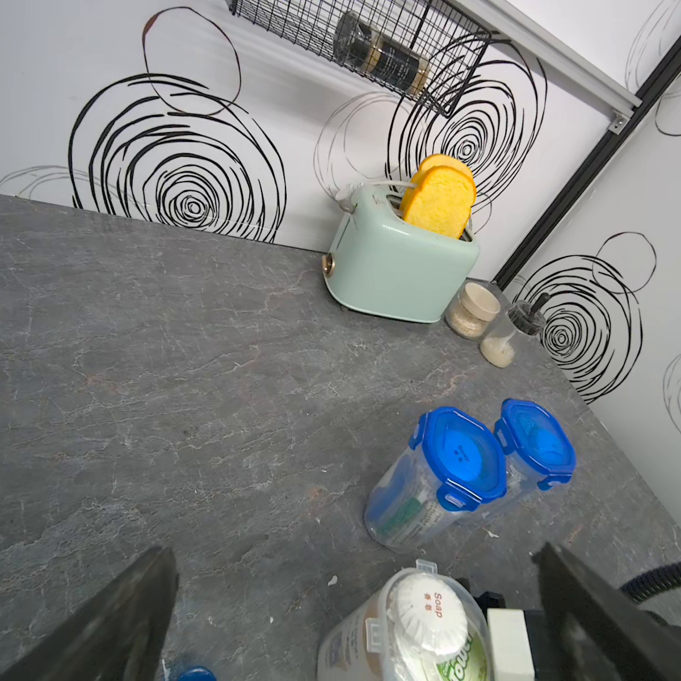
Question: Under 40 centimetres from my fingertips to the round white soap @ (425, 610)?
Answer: yes

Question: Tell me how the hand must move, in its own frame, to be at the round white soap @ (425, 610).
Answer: 4.4 centimetres right / 15.1 centimetres down / 7.5 centimetres forward

